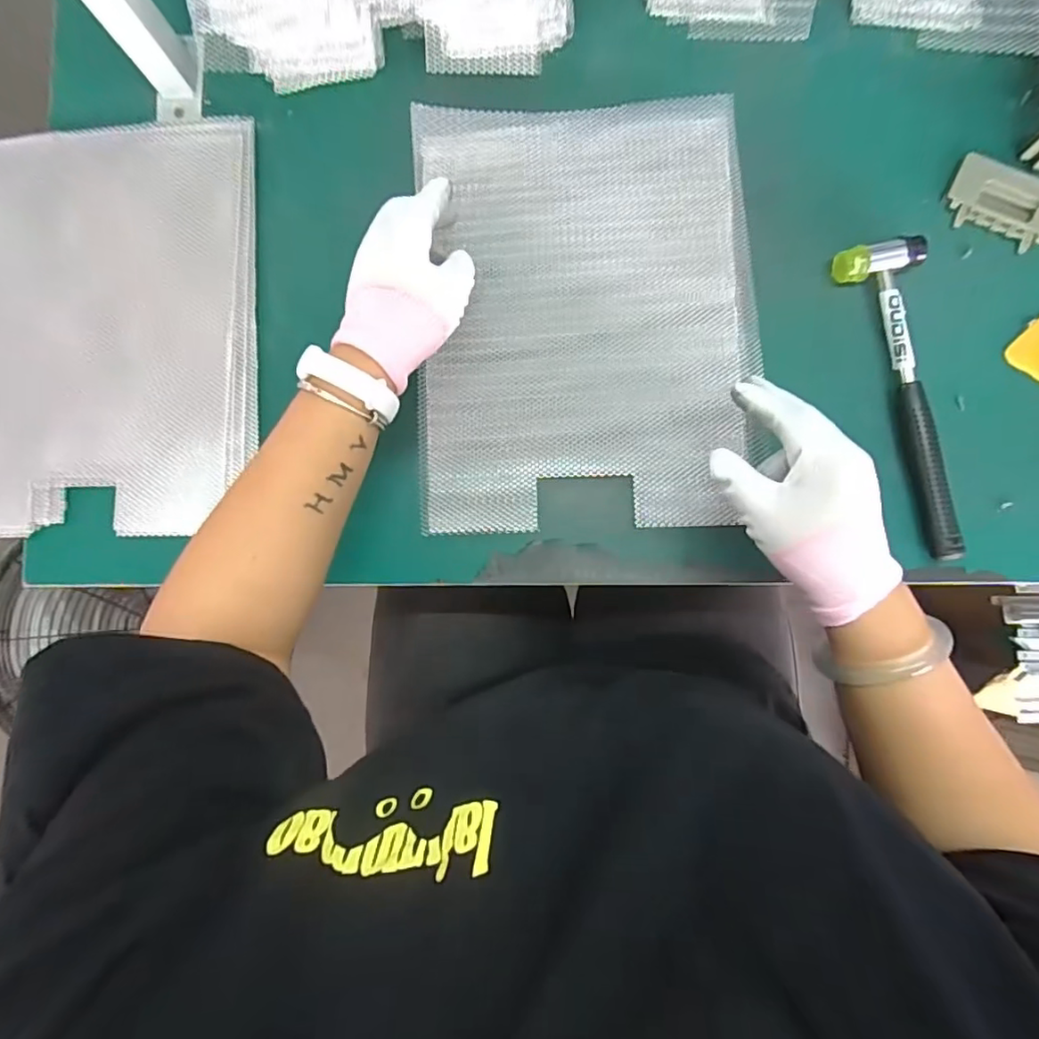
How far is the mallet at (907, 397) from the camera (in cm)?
43.5
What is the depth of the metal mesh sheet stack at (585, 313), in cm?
44.3
